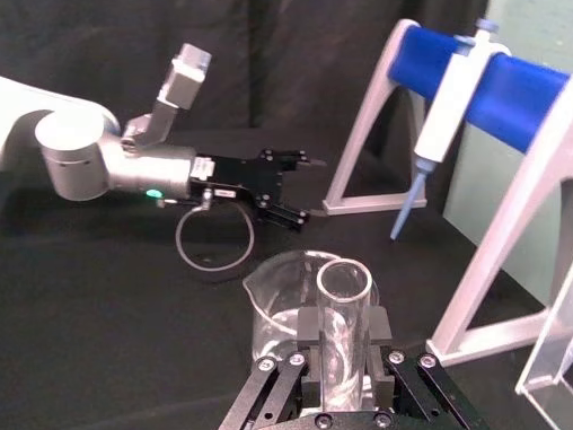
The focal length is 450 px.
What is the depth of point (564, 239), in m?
0.409
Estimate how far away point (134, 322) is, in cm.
43.9
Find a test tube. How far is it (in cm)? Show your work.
Location: (343, 278)
Edge pixels: (319, 335), (368, 335)
Size in pixels = 368 - 319 = 49 px
Physical size ~ 1.6 cm
Depth = focal length * physical size / size in pixels = 450 * 1.6 / 49 = 14.7 cm
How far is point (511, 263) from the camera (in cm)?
94.5
